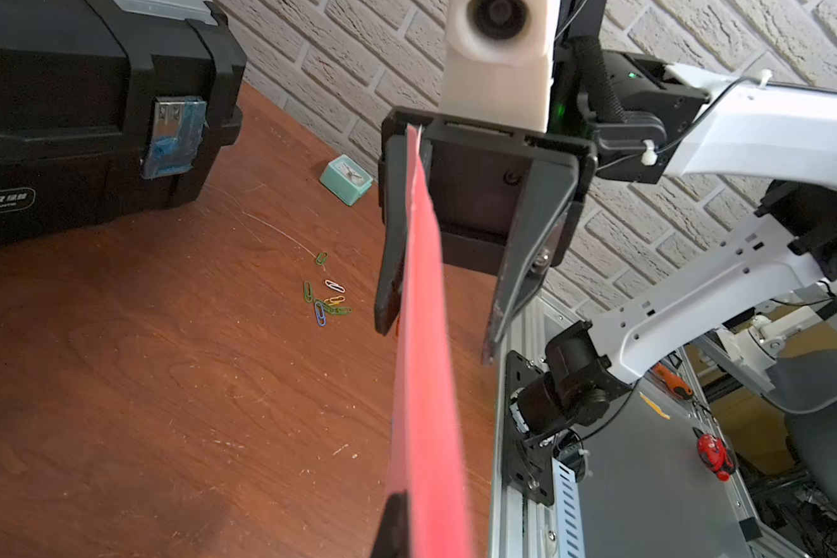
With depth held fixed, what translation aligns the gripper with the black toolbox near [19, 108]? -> 245 millimeters left and 50 millimeters up, then it's aligned.
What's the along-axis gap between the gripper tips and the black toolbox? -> That'd be 215 millimeters.
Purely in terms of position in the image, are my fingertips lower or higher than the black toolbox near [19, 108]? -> The fingertips are lower in the image.
